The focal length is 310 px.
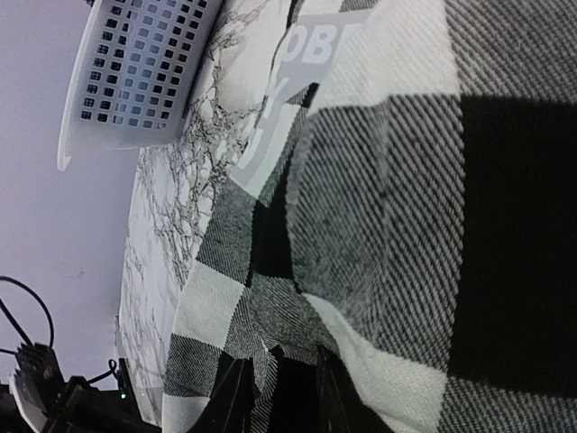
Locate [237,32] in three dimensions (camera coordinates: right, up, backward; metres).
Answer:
(-0.032, 0.134, -0.202)

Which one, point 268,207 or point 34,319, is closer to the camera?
point 268,207

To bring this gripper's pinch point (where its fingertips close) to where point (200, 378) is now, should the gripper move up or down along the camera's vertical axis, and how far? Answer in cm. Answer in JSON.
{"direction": "down", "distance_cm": 2.7}

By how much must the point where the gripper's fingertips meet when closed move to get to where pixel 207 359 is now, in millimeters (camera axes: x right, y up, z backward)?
(-35, -15, -36)

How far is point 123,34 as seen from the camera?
7.43 inches

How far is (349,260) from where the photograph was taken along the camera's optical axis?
6.4 cm

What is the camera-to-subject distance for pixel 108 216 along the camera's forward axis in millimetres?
526

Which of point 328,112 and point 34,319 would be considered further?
point 34,319

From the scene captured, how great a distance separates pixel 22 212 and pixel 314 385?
1.940ft

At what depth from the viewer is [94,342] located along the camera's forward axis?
1.866 feet

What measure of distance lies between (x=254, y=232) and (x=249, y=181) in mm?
19

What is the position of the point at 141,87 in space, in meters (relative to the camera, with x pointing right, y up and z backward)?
(-0.113, 0.104, -0.222)

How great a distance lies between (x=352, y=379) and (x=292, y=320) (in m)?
0.025

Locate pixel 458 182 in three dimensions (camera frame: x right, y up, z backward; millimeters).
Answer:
(29, 5, -46)

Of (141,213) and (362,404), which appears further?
(141,213)

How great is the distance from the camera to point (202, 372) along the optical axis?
13.2cm

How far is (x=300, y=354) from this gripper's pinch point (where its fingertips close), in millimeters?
9

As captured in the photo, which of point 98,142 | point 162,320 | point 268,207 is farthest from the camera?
point 162,320

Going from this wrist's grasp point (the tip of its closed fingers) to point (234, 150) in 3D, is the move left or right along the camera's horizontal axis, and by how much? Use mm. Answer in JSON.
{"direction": "left", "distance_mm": 28}

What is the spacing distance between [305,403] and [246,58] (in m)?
0.189

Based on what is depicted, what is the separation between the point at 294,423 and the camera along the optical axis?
3.53 inches

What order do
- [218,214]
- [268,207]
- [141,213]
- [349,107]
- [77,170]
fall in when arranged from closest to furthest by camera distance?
[349,107]
[268,207]
[218,214]
[141,213]
[77,170]

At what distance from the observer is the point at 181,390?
134mm

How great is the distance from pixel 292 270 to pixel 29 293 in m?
0.651

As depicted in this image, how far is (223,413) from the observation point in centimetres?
6.2

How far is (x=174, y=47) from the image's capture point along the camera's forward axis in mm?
223

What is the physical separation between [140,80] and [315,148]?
21.4 cm
